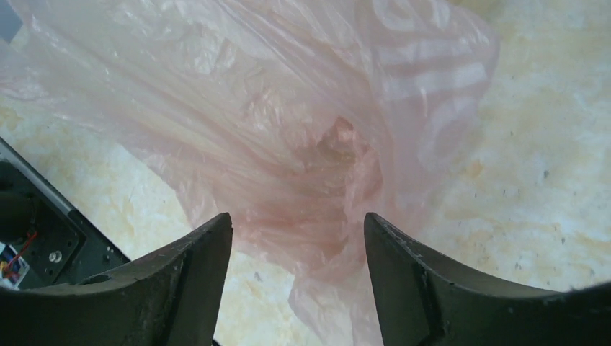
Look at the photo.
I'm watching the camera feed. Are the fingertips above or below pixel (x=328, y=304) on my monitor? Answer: above
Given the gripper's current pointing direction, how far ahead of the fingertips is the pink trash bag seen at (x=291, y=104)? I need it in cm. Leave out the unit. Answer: 17.7
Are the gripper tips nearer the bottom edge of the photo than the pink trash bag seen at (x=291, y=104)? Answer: yes
